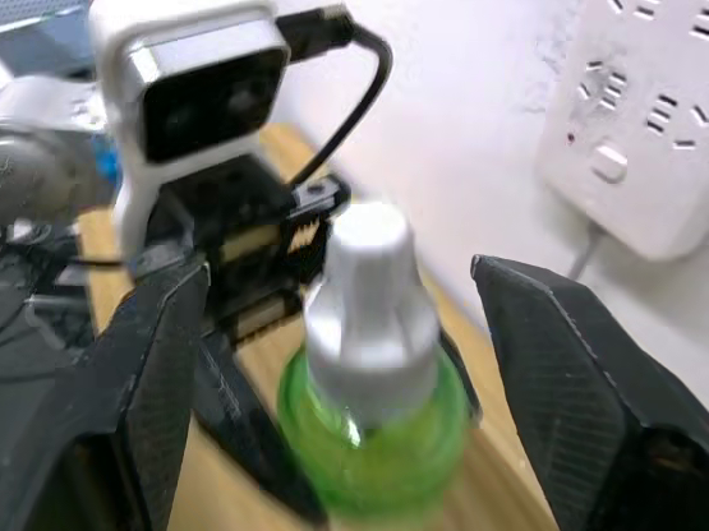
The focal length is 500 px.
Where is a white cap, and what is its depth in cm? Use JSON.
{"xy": [372, 321], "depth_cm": 8.7}
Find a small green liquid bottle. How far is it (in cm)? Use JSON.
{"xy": [372, 403], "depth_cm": 9.6}
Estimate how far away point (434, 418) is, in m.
0.104
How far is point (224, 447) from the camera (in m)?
0.123
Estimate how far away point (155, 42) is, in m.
0.123
